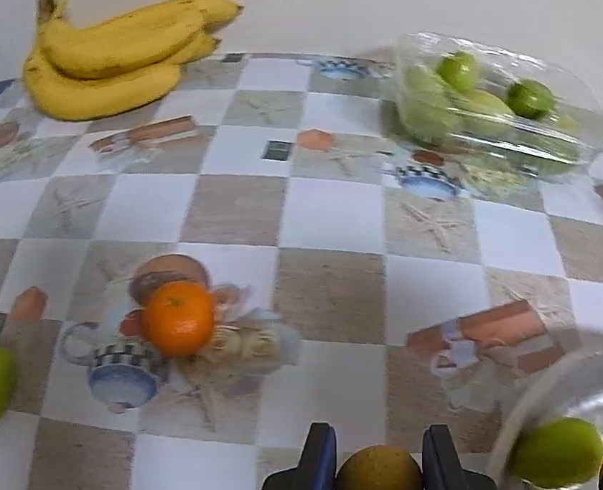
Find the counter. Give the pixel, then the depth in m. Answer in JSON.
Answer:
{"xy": [237, 210], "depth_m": 0.293}

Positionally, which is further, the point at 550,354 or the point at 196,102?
the point at 196,102

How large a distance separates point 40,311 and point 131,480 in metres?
0.126

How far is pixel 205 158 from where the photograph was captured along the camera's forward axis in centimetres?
32.6

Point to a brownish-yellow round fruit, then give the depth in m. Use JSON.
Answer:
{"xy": [379, 488], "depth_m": 0.097}

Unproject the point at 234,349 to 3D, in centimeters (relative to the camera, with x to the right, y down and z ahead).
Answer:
(-3.7, 5.6, 23.5)

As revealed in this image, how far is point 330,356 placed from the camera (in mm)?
232

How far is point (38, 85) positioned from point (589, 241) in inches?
19.67

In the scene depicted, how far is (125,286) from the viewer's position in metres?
0.259

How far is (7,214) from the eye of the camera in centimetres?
29.9

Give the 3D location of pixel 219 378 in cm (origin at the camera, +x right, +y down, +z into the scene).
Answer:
(-4.5, 6.9, 22.5)

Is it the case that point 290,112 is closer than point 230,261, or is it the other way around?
point 230,261

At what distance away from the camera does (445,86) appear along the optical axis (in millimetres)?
331

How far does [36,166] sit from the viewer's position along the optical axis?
332mm

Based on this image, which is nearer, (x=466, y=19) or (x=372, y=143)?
(x=372, y=143)

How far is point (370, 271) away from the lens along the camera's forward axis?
0.866 ft

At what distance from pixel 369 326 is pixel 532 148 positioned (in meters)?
0.195

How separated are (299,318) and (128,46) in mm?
283

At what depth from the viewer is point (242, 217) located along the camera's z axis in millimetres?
289
